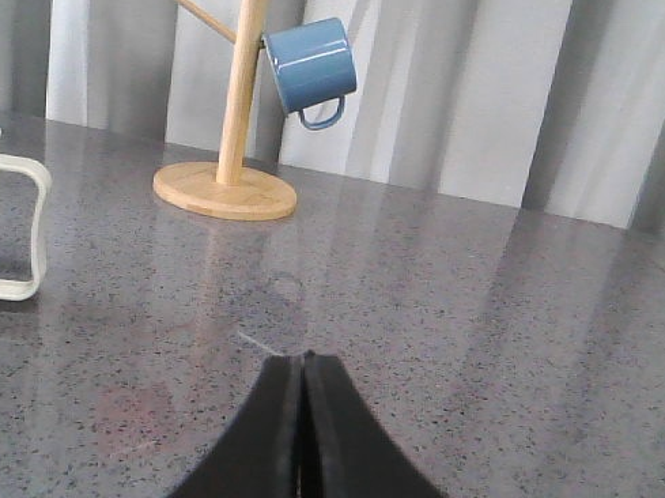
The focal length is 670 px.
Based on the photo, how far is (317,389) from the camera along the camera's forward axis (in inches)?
3.87

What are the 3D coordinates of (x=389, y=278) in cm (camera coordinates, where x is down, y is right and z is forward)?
(2.2, 4.3, 51.1)

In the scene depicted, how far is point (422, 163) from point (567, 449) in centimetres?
47.0

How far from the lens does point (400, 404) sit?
0.352 metres

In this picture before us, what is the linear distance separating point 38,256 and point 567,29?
1.932ft

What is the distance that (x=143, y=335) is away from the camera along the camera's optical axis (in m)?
0.362

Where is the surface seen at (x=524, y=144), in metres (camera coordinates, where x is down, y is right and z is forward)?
(-0.114, 0.210, 0.749)

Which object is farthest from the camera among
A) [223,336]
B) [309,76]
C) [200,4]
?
[200,4]

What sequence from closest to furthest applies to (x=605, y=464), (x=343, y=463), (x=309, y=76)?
(x=343, y=463) < (x=605, y=464) < (x=309, y=76)

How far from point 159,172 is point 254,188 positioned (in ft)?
0.287

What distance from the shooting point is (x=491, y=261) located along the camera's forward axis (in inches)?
23.19

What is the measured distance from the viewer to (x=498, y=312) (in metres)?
0.492

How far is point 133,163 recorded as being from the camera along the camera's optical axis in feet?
2.100

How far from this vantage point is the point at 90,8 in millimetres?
713

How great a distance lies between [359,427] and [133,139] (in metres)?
0.682

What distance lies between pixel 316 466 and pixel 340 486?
0.039ft

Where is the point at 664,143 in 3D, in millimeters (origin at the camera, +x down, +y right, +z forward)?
(-115, 361, 754)

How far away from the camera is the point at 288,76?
54.8cm

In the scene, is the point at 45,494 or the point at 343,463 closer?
the point at 343,463

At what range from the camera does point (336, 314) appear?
17.10 inches

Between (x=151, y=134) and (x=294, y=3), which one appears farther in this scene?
(x=151, y=134)

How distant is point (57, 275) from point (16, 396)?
0.126m
